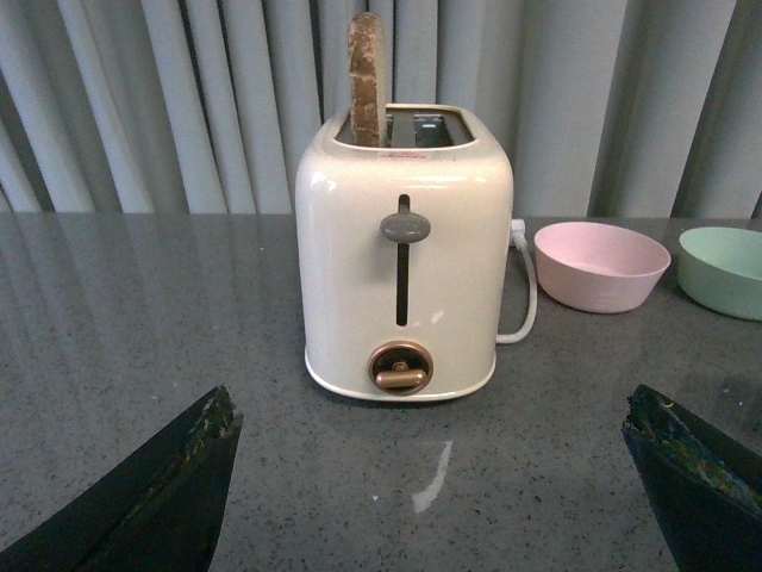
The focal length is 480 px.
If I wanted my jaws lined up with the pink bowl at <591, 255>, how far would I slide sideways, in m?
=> About 0.208 meters right.
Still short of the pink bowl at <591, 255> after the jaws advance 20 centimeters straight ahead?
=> yes
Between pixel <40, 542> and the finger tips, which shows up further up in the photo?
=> The finger tips are further up in the photo.
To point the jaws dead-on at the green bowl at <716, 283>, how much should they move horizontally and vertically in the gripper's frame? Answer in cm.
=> Move 28.5 centimeters right and 12.9 centimeters down.
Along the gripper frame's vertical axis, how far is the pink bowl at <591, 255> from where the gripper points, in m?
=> Move 0.141 meters down.
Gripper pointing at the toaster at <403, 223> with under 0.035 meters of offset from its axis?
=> yes
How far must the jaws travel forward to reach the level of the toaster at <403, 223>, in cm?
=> Still 14.0 centimeters.
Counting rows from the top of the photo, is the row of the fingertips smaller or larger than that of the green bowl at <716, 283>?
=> The row number is larger for the fingertips.
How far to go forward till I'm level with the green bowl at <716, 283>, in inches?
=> About 11.1 inches along the axis.
